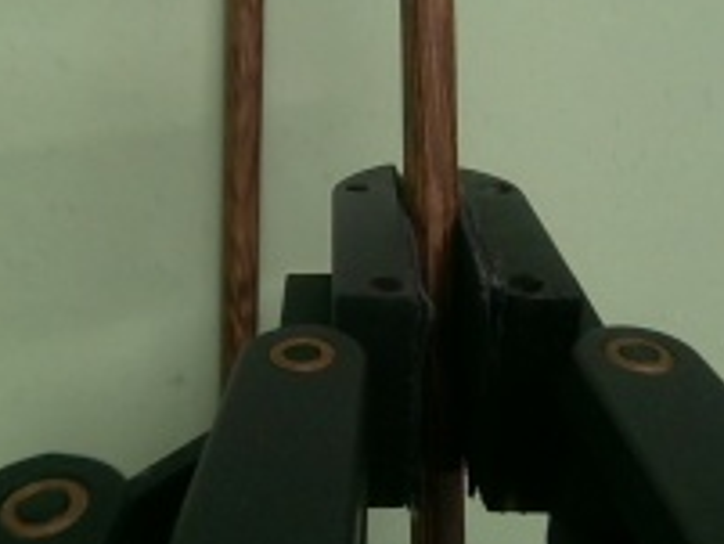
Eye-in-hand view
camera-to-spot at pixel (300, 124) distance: 5 in
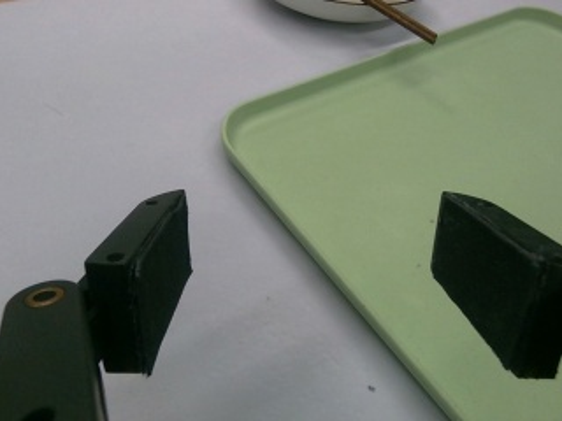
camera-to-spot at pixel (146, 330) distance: 3 in
